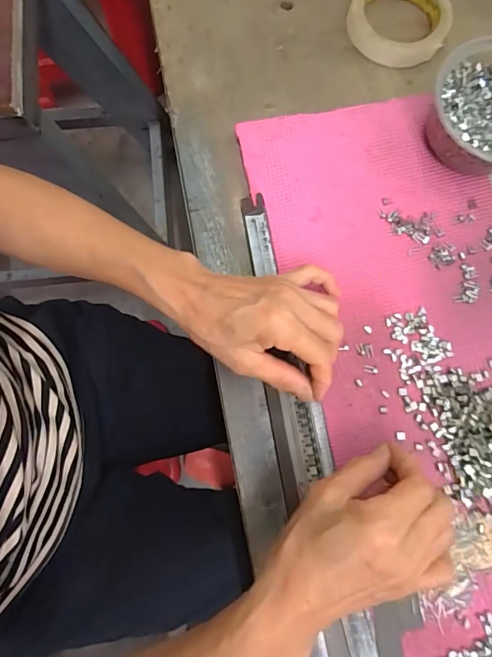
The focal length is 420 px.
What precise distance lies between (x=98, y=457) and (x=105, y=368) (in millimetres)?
106

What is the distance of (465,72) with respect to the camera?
13.57 inches

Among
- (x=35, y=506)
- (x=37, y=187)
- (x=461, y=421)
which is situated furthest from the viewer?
(x=35, y=506)

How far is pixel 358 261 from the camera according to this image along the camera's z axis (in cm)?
37.1

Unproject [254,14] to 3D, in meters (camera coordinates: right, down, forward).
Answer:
(0.008, -0.327, 0.398)

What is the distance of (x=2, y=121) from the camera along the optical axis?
1.431 ft

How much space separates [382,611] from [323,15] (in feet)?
1.746

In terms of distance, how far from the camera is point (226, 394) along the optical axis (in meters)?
0.364

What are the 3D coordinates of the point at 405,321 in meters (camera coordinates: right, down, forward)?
(0.134, -0.011, 0.366)

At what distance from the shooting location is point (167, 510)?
51.7 centimetres

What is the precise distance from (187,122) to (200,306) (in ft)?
0.660

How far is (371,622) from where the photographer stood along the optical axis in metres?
0.346

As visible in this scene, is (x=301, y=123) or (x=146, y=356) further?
(x=146, y=356)

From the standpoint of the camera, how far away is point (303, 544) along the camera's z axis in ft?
0.905

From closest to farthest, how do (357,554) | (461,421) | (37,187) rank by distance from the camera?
(357,554)
(37,187)
(461,421)

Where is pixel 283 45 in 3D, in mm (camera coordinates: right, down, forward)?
(38, -290, 396)

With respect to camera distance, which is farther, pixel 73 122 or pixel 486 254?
pixel 73 122

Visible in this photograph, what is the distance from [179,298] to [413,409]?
0.689ft

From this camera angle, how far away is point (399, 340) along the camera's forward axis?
0.364 metres

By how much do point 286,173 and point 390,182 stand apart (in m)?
0.096

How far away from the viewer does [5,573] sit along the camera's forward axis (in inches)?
15.28

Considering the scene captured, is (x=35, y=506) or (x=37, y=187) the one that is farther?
(x=35, y=506)

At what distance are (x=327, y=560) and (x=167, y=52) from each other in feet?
1.464
